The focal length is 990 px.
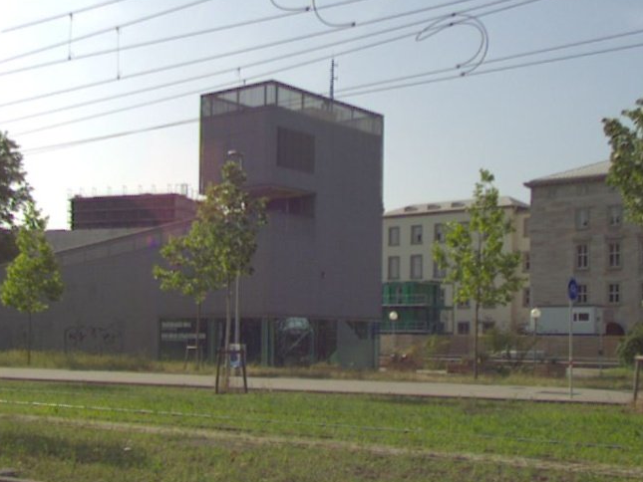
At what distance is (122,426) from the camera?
45.9 feet

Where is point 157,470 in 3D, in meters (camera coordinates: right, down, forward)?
(-1.58, 2.13, 9.26)

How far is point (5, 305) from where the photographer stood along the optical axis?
48.1m

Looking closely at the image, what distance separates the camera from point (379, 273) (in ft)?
176

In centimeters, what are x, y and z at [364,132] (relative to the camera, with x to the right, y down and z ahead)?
(216, -547, 5337)

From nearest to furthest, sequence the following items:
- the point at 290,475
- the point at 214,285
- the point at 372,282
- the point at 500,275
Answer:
the point at 290,475
the point at 500,275
the point at 214,285
the point at 372,282

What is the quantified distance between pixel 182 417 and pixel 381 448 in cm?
514

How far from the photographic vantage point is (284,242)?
47502 mm

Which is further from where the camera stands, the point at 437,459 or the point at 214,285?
the point at 214,285

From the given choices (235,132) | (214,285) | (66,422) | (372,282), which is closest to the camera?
(66,422)

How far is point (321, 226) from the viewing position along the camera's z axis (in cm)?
4994

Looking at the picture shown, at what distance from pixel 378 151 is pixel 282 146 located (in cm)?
819

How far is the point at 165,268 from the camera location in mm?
50602

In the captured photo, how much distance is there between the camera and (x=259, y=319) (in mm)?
46661

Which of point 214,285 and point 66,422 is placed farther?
point 214,285

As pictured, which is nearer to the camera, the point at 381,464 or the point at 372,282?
the point at 381,464

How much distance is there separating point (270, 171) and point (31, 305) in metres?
13.8

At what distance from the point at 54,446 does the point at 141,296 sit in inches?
1623

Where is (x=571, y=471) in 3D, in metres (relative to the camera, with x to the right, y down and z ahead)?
(2.35, 2.13, 9.54)

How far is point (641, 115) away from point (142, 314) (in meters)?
36.5

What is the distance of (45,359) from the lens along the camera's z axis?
55979 mm

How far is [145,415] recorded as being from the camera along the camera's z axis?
54.0ft

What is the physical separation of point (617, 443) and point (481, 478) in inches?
177
